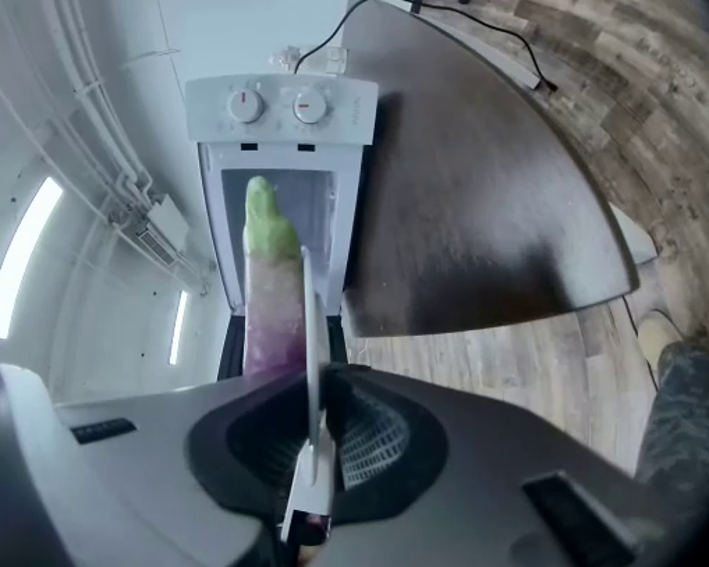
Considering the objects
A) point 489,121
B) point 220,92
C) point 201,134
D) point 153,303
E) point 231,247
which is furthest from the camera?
point 153,303

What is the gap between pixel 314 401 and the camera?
96 mm

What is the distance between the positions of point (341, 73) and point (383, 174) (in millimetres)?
432

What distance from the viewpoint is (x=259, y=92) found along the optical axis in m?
0.16

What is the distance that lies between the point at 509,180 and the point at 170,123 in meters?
2.88

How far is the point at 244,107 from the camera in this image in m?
0.16

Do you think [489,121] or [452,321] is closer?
[489,121]

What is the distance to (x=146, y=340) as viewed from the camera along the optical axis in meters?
2.40

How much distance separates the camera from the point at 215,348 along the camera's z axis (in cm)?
359.2

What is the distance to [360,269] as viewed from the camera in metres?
0.36

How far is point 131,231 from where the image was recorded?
1.73m

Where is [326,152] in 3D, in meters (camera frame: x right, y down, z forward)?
(-0.034, -0.178, 0.251)

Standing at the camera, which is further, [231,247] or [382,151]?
[231,247]

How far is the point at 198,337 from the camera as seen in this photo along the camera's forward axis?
359.3 cm

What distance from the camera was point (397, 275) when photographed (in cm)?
23.4

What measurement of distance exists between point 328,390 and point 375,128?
12.37 inches

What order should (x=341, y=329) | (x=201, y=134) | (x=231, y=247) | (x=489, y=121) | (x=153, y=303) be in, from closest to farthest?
(x=489, y=121) < (x=201, y=134) < (x=231, y=247) < (x=341, y=329) < (x=153, y=303)

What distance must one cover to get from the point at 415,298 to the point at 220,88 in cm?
31.1

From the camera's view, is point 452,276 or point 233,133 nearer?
point 452,276

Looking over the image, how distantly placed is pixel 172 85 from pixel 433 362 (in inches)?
128.20

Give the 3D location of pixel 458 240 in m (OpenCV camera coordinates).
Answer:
(0.074, -0.029, 0.142)

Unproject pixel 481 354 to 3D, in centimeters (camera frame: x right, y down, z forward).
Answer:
(63.9, 36.4, 99.5)

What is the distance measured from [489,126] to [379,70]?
0.765 ft
